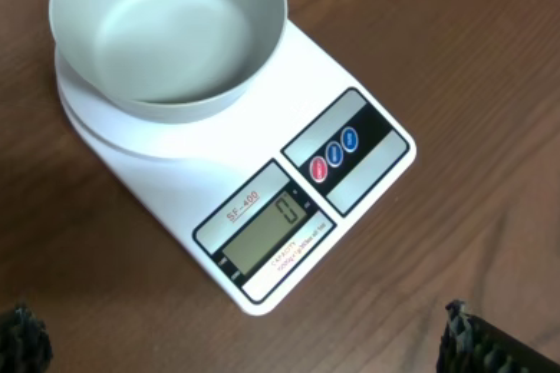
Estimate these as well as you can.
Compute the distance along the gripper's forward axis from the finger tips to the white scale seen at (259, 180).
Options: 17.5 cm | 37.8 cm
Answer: 17.5 cm
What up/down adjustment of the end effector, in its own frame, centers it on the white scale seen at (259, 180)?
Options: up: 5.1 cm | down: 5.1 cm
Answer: down: 5.1 cm
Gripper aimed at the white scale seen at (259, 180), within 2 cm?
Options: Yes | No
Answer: No
